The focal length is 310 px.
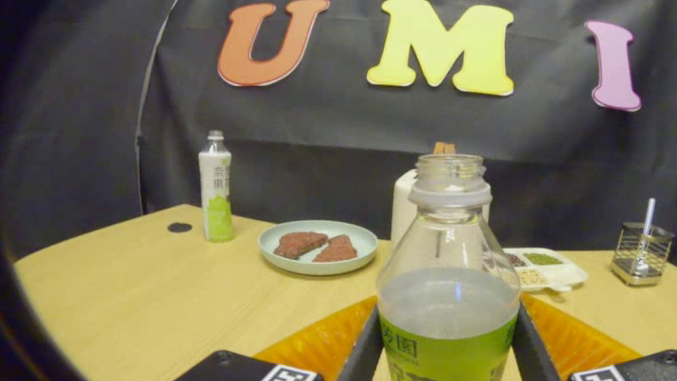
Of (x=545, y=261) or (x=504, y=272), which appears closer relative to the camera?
(x=504, y=272)

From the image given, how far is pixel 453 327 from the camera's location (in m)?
0.092

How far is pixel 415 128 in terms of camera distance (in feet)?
2.106

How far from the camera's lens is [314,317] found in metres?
0.316

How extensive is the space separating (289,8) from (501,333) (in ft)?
3.049

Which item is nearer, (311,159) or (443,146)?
(443,146)

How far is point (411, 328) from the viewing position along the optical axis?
100 mm

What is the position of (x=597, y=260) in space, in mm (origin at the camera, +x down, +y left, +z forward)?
(169, -478, 415)

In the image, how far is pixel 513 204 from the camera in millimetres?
593

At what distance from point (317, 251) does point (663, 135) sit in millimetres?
913

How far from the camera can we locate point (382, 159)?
26.06 inches

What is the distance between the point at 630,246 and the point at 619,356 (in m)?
0.458

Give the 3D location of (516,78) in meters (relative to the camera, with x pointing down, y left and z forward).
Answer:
(-0.302, -0.389, 0.568)

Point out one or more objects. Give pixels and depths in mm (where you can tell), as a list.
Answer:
- dark cloth wall (557,147): 549 mm
- small wire-mesh holder (640,255)
- shallow white divided tray (561,273): 361 mm
- wooden table (131,298)
- pale green plate (283,257): 469 mm

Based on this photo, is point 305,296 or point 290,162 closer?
point 305,296

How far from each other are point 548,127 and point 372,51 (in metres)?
0.471

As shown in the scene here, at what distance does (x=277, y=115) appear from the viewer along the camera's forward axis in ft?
2.386

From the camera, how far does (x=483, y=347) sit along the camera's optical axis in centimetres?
9.0
